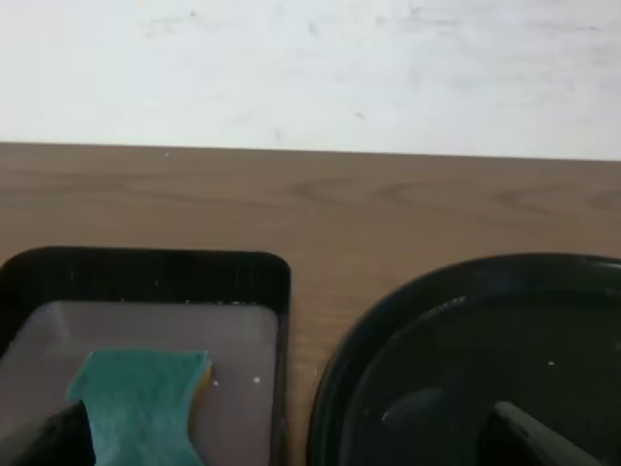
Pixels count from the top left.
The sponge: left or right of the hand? left
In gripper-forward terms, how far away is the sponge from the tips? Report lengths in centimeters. 14.4 cm
